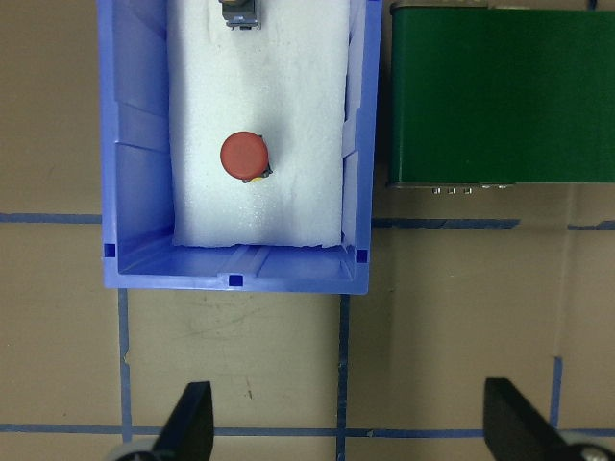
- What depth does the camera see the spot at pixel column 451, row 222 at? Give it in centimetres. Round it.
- 47 centimetres.
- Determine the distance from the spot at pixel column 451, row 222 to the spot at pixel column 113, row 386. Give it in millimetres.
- 406 millimetres.
